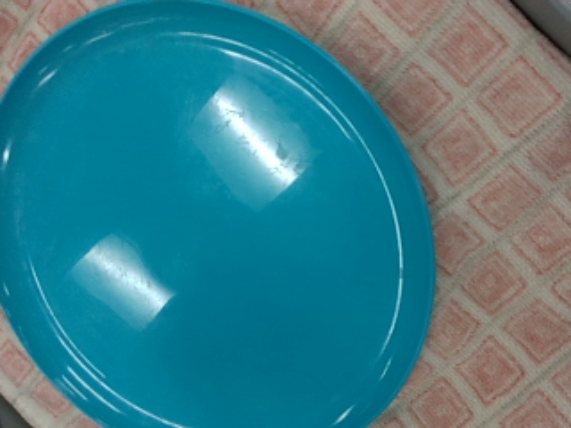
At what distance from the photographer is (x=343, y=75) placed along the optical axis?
0.162 meters

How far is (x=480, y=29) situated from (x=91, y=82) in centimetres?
13.1

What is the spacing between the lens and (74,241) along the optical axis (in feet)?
0.710

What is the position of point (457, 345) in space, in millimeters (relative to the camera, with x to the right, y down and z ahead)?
(56, 45, 188)

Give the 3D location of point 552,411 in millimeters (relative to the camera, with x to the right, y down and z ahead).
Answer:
(83, 64, 177)

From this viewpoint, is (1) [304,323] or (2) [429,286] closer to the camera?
(2) [429,286]

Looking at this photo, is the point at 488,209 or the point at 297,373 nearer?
the point at 488,209

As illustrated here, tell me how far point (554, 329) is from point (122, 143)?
0.160 meters

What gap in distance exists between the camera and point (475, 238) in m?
0.177

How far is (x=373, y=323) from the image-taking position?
18.8 cm

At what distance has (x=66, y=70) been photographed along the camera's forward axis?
19.5 cm

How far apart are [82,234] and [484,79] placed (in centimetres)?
15.6

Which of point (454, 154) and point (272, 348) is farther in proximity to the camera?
point (272, 348)

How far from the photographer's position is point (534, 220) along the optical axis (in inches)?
6.84

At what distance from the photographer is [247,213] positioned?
19.2 cm

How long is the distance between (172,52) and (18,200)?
9.0cm

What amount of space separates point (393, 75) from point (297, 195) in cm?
4.9

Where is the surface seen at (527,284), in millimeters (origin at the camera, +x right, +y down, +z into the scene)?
(75, 23, 177)

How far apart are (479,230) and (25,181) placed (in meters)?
0.169

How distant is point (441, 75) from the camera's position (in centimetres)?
16.5

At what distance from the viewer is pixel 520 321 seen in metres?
0.181
